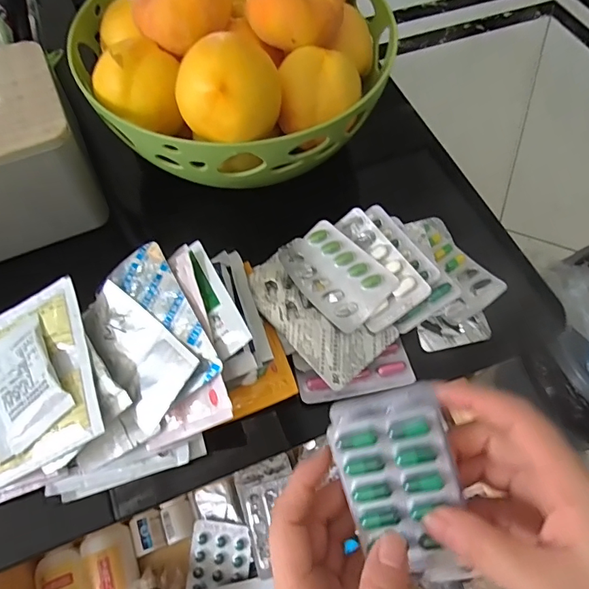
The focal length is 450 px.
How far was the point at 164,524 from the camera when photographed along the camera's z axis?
0.420 metres

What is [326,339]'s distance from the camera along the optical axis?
31.3cm

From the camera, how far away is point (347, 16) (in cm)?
36.4

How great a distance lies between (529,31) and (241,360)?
1.189 m

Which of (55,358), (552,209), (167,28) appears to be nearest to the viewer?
(55,358)

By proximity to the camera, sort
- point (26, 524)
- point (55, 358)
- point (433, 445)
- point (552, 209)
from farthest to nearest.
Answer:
1. point (552, 209)
2. point (26, 524)
3. point (55, 358)
4. point (433, 445)

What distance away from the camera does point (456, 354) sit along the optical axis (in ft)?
2.312

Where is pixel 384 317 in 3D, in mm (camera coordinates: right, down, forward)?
(64, 17, 318)

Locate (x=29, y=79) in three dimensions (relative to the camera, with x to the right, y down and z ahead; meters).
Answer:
(-0.191, -0.154, 0.320)

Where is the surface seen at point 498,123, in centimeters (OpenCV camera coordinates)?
(44.5, -37.3, 97.2)

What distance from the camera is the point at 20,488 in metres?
0.282

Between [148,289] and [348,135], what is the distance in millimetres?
190

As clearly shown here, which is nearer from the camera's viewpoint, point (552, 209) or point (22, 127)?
point (22, 127)

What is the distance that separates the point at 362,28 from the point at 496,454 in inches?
13.23

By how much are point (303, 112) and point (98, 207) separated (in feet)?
0.610

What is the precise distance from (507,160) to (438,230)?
0.704 metres

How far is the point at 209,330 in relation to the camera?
11.19 inches

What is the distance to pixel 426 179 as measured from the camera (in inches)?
28.66

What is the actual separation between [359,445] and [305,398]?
0.094 m

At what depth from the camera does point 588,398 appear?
471mm

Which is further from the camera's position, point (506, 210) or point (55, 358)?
point (506, 210)

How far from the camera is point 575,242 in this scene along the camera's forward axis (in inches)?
32.27

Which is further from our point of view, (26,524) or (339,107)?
(26,524)
